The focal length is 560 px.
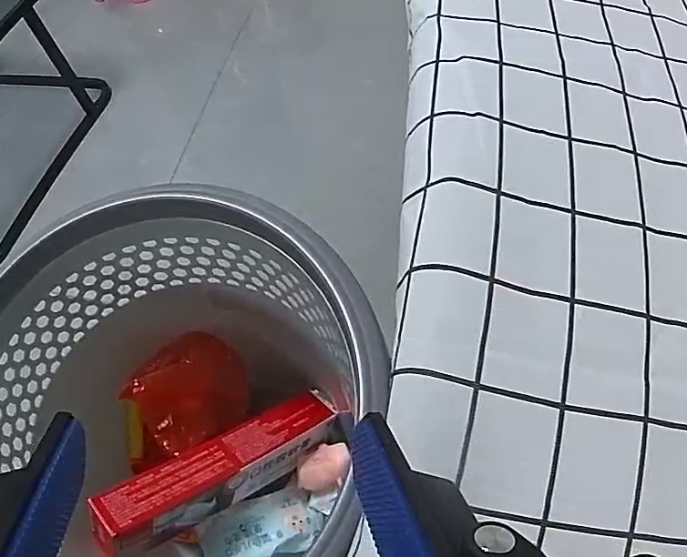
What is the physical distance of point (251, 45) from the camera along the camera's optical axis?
1.493 meters

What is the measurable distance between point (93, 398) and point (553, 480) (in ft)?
1.116

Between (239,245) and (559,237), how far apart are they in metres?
0.182

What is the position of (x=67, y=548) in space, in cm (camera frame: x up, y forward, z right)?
(-18.5, 31.3, -17.9)

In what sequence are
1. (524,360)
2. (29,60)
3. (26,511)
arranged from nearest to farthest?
(26,511) < (524,360) < (29,60)

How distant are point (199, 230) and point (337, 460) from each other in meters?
0.221

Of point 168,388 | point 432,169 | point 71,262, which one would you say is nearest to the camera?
point 432,169

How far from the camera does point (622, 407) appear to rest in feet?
0.690

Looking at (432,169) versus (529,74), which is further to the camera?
(529,74)

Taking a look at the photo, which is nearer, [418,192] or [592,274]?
[592,274]

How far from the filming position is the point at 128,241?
335 mm

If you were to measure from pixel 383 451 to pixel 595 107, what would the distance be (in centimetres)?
26.0

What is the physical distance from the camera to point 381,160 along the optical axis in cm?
124.1

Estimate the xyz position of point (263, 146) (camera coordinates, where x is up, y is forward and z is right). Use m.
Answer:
(0.314, 1.292, -0.181)

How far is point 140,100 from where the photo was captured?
4.697ft

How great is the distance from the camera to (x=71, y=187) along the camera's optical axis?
51.11 inches

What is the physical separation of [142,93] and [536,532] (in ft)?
5.046

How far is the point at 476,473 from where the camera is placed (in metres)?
0.201

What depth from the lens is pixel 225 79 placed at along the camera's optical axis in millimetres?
1430

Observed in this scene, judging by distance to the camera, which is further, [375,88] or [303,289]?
[375,88]

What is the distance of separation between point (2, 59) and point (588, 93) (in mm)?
2056

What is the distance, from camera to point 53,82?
5.002ft

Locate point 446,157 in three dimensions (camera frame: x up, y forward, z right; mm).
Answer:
(59, 271, 52)
